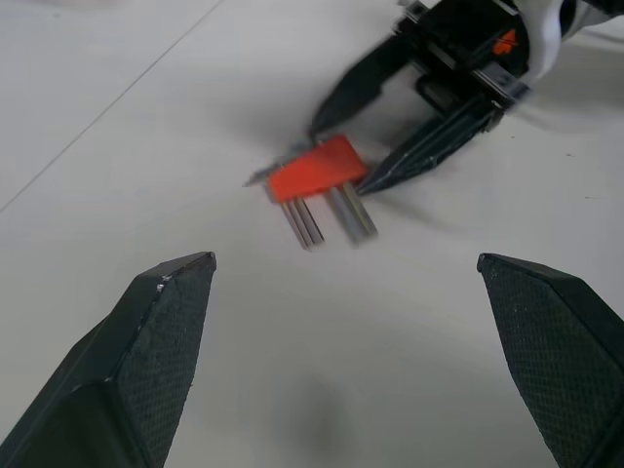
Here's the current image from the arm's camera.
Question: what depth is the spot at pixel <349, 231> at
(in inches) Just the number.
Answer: 7.5

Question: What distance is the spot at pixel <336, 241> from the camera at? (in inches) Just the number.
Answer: 7.4

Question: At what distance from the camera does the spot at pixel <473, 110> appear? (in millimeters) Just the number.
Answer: 178

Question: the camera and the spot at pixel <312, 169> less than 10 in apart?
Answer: Yes.

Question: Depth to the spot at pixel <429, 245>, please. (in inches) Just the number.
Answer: 7.2

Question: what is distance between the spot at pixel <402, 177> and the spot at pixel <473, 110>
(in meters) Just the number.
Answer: 0.045

